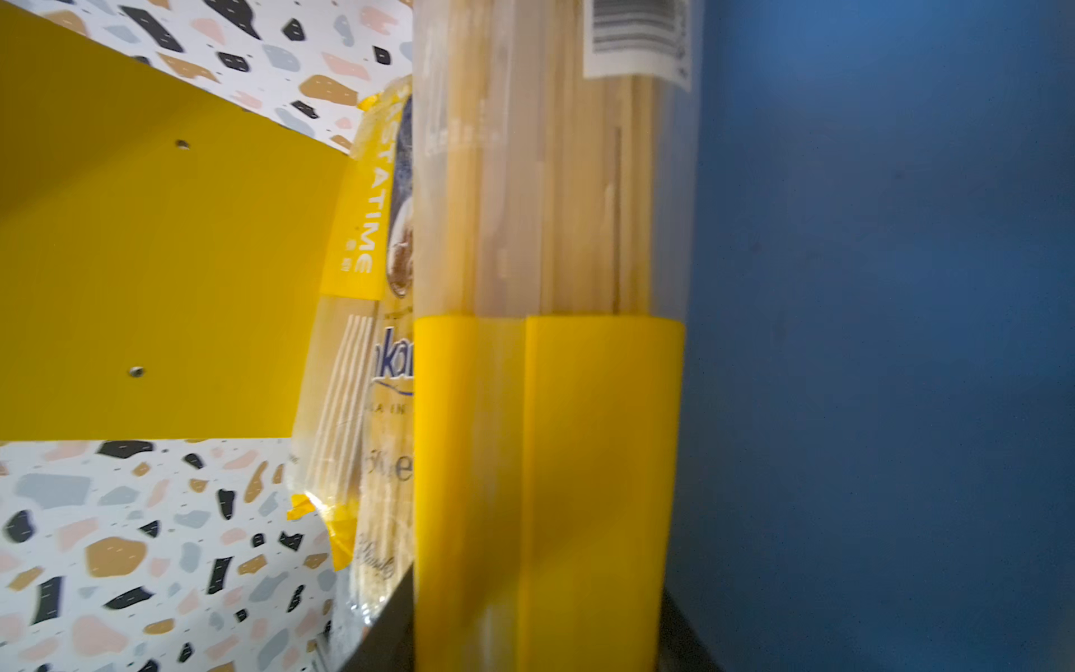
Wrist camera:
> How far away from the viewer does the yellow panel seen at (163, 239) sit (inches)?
Approx. 8.7 inches.
